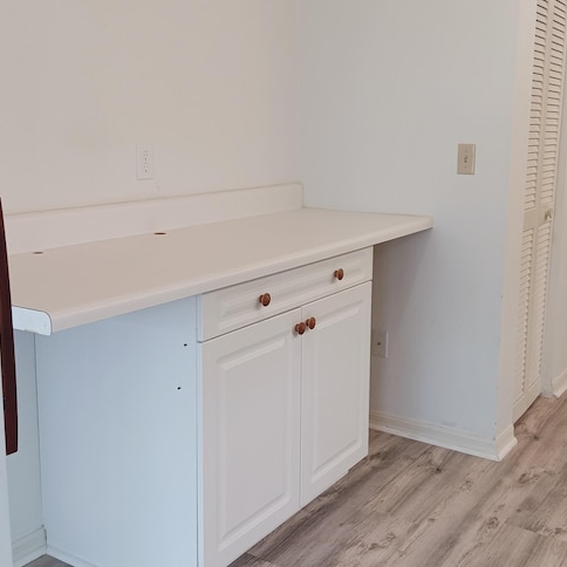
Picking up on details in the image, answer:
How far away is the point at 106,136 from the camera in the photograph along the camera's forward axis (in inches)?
85.8

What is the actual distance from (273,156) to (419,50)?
67cm

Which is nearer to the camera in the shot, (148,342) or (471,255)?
(148,342)

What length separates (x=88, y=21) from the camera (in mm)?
2075

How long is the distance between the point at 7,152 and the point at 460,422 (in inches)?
72.1

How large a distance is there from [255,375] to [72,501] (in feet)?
2.02

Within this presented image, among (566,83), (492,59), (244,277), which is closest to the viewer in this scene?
(244,277)

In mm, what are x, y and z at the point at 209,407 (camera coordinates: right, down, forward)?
(-176, 293, 1833)

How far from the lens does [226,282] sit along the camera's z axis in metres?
1.76

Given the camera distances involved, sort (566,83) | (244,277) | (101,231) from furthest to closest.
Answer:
(566,83)
(101,231)
(244,277)

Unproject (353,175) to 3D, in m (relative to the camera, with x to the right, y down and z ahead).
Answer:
(0.27, -0.42, 2.93)

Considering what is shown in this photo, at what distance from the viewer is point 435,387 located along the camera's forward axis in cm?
287

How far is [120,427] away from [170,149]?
3.00 feet

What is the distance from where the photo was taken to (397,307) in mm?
2922

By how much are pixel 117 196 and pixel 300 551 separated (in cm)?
114

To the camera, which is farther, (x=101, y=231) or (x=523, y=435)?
(x=523, y=435)

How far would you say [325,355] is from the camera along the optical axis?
90.8 inches

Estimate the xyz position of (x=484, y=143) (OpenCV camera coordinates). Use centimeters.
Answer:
(70, -49, 261)

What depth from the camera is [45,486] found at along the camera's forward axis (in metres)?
2.15

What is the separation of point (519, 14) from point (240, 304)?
1.42 m

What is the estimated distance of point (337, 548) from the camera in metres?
2.20

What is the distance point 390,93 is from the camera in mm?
2787

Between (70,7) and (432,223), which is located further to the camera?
(432,223)
